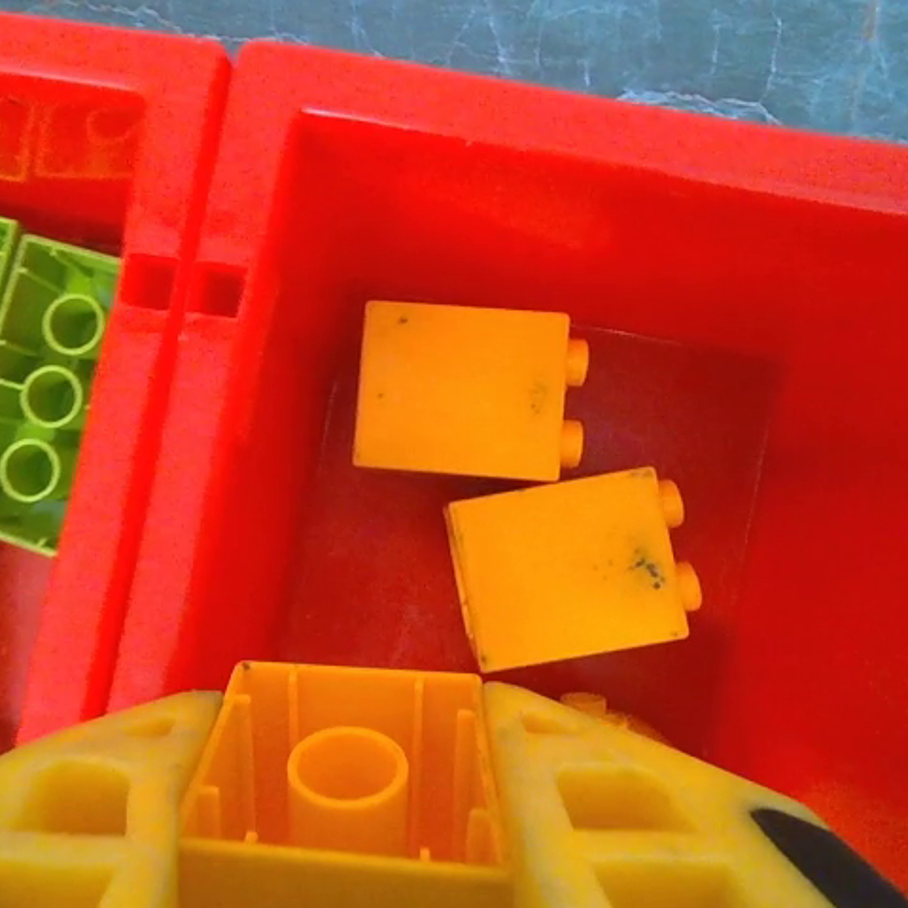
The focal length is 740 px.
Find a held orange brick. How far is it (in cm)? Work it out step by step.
Pixel: (345, 757)
Opposite edges: (190, 785), (494, 785)
Size in the image = 494 − 190 = 304 px
Actual size ≈ 2.8 cm
Depth = focal length × actual size / size in the image = 740 × 2.8 / 304 = 6.8 cm
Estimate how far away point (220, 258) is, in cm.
9.6
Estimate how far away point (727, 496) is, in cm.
16.3
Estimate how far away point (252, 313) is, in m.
0.097
